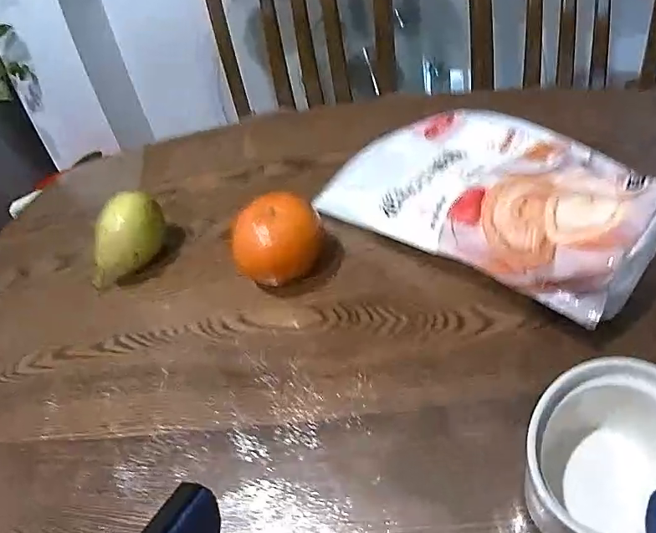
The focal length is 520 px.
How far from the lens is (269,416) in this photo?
0.944ft

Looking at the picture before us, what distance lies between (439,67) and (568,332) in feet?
3.844

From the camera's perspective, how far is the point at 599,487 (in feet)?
0.675

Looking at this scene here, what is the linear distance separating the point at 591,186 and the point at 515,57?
1072 millimetres

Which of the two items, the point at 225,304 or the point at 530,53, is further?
the point at 530,53

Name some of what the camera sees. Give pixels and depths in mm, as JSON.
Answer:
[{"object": "small white bowl", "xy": [622, 457], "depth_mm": 202}, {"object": "round wooden table", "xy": [187, 365], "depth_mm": 325}, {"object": "white food bag", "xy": [504, 210], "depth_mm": 292}, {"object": "pear", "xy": [128, 235], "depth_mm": 365}]

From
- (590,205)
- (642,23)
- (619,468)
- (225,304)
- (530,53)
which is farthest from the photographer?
(642,23)

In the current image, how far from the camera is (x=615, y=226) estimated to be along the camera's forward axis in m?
0.254

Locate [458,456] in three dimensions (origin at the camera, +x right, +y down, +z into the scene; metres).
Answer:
(0.066, 0.099, 0.248)

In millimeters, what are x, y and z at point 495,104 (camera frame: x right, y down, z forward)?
(154, -161, 461)

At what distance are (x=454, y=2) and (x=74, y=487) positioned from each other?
50.04 inches

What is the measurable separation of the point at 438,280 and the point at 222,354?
14.8 cm

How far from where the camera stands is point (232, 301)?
0.353 metres

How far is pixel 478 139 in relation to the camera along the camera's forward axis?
379mm

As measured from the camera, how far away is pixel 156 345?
34.3 cm

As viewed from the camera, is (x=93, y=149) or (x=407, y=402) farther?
(x=93, y=149)

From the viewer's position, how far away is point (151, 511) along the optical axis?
0.262 m

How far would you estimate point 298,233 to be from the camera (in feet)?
1.071
